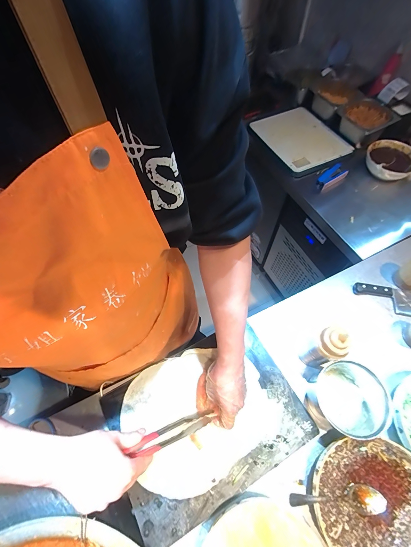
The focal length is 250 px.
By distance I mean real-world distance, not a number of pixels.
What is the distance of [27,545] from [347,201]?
3.817ft

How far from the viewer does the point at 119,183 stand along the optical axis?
0.203 metres

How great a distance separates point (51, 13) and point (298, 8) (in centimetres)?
156.6

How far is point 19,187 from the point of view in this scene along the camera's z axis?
15.4 centimetres

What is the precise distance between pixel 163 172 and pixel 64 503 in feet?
2.183

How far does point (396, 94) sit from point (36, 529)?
62.79 inches

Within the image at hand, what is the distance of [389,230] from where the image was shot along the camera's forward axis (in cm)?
79.7

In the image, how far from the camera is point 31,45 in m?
0.132

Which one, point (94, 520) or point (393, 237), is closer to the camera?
point (94, 520)

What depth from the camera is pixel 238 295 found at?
427 mm

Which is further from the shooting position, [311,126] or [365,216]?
[311,126]

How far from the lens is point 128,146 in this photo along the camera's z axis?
0.631ft

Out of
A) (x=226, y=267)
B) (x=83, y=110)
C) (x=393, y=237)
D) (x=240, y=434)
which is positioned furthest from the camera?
(x=393, y=237)

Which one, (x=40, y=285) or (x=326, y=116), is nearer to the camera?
(x=40, y=285)

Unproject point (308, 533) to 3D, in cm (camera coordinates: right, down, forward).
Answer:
(17.9, 45.3, 42.7)

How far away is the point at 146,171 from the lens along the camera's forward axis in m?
0.211

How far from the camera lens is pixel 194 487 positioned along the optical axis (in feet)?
1.571

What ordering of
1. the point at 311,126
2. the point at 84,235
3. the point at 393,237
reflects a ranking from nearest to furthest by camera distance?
the point at 84,235
the point at 393,237
the point at 311,126

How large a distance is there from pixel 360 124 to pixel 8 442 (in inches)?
48.92

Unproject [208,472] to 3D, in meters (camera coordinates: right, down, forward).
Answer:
(0.007, 0.394, 0.486)

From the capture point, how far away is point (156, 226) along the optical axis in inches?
10.09

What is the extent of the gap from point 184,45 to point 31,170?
13.9 cm

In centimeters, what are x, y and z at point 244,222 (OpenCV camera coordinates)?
(5.4, -6.9, 33.3)
